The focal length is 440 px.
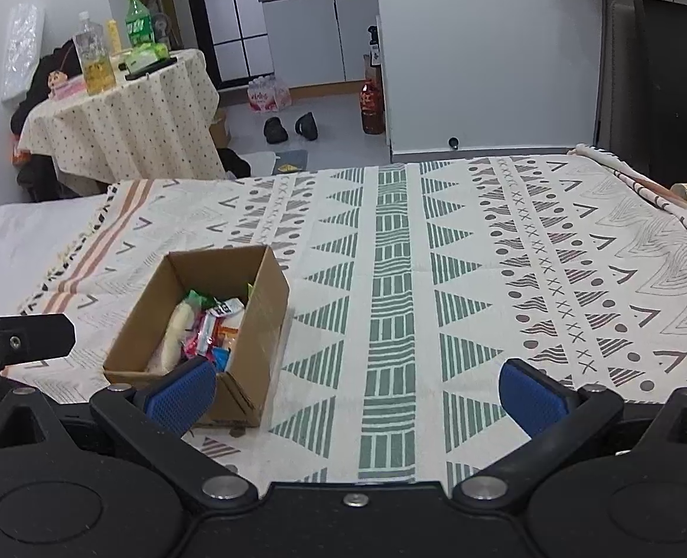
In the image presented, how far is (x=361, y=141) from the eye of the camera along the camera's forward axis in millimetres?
2154

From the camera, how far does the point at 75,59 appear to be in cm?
120.3

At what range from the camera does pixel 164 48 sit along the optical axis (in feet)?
3.473

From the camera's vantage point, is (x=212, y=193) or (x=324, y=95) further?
(x=324, y=95)

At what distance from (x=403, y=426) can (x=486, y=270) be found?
273 millimetres

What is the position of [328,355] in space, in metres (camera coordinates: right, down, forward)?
(-0.017, 0.089, 0.513)

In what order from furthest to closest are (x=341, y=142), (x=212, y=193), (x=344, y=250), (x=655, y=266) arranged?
(x=341, y=142) > (x=212, y=193) > (x=344, y=250) > (x=655, y=266)

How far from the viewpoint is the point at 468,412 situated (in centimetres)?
42.3

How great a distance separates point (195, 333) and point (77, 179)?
1.268 metres

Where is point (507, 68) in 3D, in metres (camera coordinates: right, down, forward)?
(0.664, -0.848, 1.550)

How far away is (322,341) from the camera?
0.535 meters

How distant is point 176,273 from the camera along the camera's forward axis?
1.868 feet

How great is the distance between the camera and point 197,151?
117.1cm

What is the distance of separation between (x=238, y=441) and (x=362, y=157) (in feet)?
5.762

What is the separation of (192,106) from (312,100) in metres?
1.822

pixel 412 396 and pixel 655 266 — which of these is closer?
pixel 412 396

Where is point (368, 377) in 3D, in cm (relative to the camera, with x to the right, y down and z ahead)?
(2.7, 10.9, 48.2)

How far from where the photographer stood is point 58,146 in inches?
37.44

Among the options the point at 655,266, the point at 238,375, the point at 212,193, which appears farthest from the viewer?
the point at 212,193

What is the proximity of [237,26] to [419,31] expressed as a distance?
2177 millimetres

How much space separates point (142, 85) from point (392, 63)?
3.376 feet

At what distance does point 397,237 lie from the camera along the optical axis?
69.2 centimetres

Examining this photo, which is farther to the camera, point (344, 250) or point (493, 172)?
point (493, 172)
